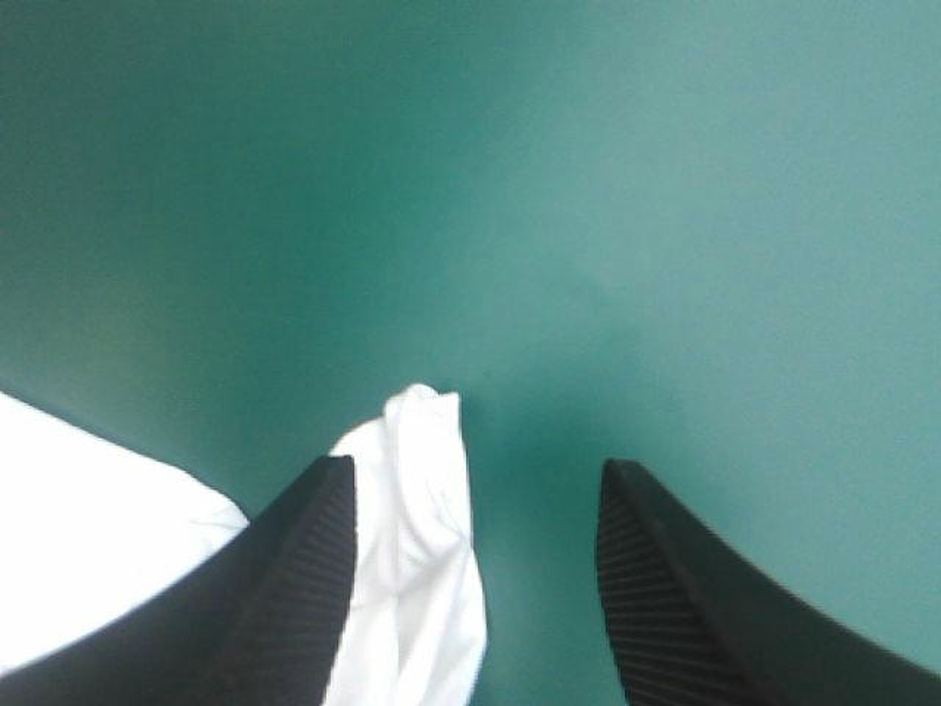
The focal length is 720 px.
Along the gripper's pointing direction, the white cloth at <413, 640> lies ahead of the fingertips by 5.8 centimetres.
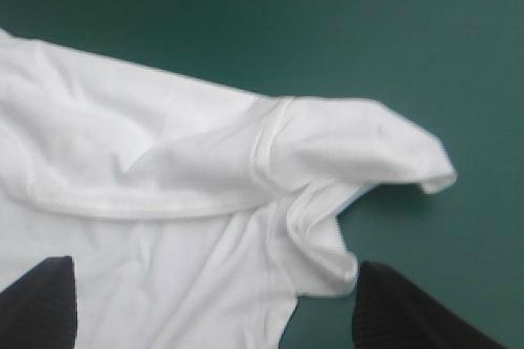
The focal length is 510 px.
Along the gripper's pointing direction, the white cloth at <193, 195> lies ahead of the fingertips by 22.9 centimetres.
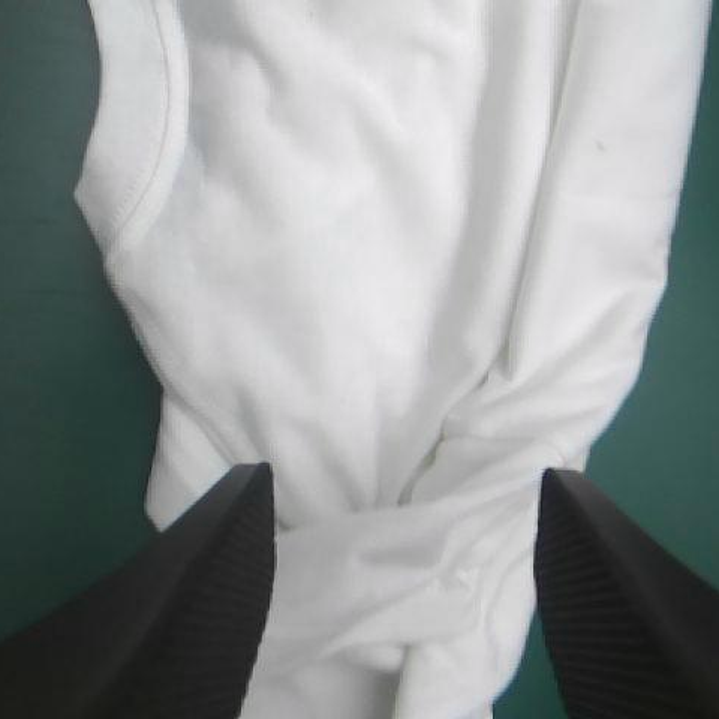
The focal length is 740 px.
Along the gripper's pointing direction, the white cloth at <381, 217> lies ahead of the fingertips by 16.5 centimetres.
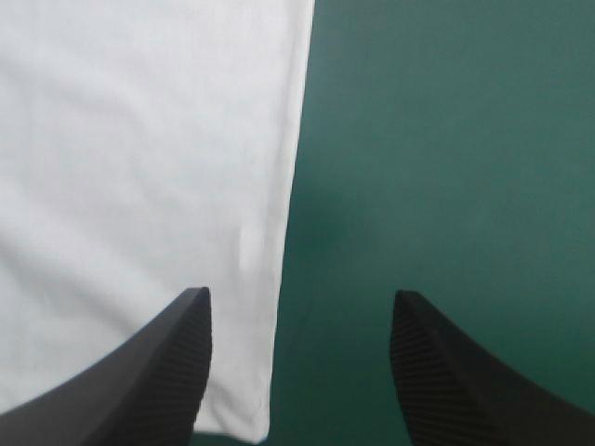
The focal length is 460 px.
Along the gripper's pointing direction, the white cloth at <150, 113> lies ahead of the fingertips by 11.6 centimetres.
